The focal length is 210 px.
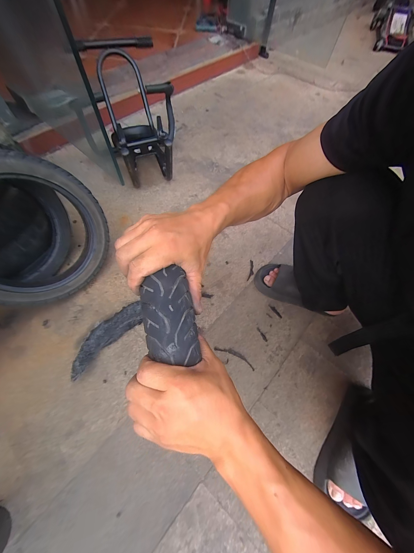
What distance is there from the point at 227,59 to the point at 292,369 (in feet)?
5.492

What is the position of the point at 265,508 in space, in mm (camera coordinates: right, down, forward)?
(48, 191, 172)

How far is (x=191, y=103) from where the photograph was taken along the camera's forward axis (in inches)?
41.67

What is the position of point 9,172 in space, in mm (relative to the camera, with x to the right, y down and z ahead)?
(-389, -205, 409)

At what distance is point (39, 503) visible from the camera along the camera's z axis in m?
0.409

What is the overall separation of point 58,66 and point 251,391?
1.302 metres

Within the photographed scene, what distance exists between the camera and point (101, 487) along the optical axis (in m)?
0.422

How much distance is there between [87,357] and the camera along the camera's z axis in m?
0.502

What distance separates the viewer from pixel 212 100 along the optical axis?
112.4cm

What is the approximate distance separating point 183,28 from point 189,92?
0.511m

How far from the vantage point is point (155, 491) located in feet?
1.388

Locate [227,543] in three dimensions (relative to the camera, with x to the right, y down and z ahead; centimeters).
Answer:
(3.9, 50.9, 39.6)

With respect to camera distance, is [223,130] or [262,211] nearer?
[262,211]

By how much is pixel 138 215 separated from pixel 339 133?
2.133 ft

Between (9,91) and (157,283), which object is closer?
(157,283)

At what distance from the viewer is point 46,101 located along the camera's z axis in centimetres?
81.3

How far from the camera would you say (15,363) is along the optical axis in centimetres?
51.5

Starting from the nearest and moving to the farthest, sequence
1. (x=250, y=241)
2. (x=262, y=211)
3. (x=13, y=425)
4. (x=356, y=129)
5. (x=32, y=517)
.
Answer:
(x=356, y=129) < (x=262, y=211) < (x=32, y=517) < (x=13, y=425) < (x=250, y=241)

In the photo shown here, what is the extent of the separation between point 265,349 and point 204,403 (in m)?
0.405

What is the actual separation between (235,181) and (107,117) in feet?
2.926

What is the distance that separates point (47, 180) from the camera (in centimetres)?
45.5

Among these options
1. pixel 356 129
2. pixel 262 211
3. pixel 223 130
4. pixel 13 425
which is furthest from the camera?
pixel 223 130
